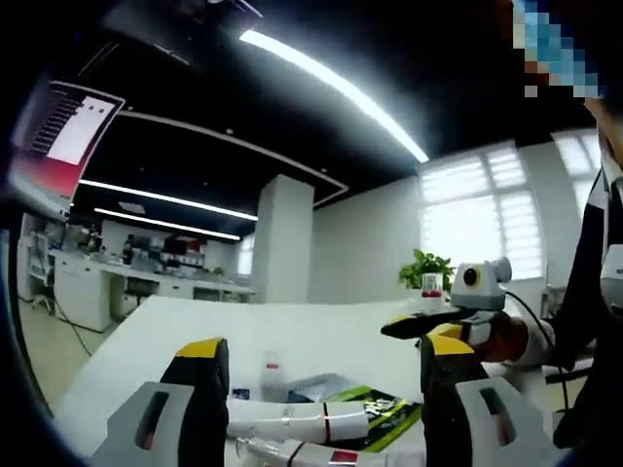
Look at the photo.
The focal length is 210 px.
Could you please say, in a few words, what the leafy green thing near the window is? A potted plant
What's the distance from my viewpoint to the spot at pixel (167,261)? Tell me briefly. It's roughly 4.26 m from the lens.
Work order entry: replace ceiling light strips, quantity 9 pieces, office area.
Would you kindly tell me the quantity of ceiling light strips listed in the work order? The work order lists 9 pieces.
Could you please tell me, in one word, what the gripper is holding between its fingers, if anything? Nothing
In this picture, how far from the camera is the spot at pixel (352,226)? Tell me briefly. It's 3.85 m away.
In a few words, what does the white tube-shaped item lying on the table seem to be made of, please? Smooth plastic, it seems
